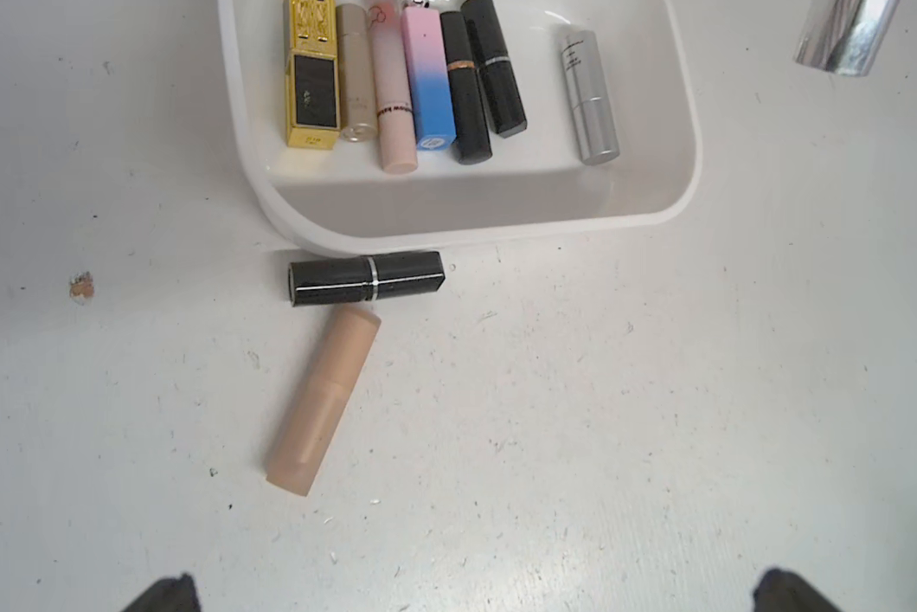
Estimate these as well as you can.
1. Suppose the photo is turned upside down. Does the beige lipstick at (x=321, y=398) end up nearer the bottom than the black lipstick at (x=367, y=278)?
no
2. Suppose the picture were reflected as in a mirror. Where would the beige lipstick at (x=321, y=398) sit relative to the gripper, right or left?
right
